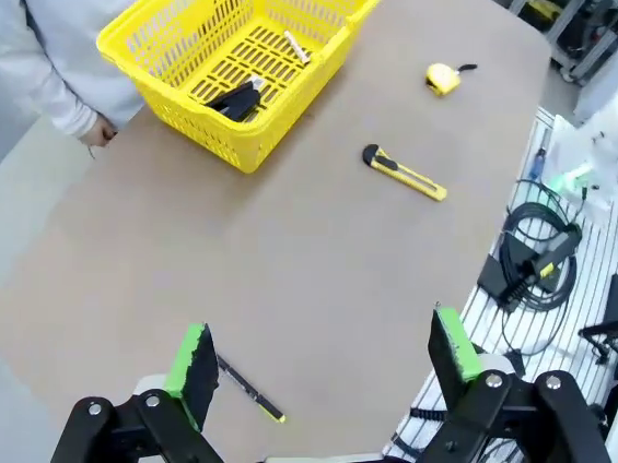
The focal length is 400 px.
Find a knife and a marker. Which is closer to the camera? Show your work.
Knife: pixel (405, 170), depth ≈ 59.4 cm
Marker: pixel (295, 46), depth ≈ 65.4 cm
Comparison: 59.4 < 65.4
Closer to the camera: knife
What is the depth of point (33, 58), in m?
0.573
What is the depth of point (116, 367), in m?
0.471
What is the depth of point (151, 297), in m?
0.510
